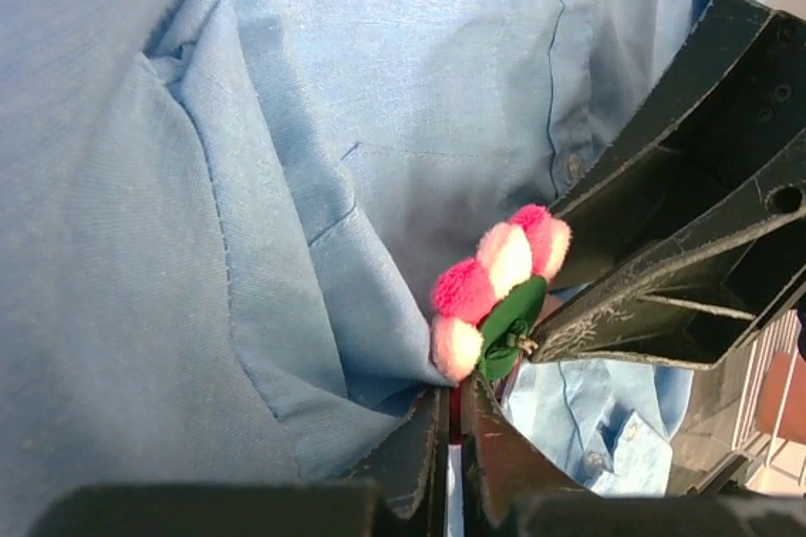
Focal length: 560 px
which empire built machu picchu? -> the inca empire built machu picchu in the 15th century.
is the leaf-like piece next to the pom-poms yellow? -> no, it's green
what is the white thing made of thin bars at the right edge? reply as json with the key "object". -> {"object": "wire rack"}
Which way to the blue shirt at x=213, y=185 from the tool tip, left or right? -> left
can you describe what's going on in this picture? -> a dark gripper is up close to a rumpled light blue button-up shirt that fills most of the view. a decoration of fuzzy balls with a leafy piece sits by the gripper tips, next to a big worn dark part on the right. a bit of white wire rack shows at the right edge.
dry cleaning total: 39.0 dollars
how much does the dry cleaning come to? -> 39.0 dollars
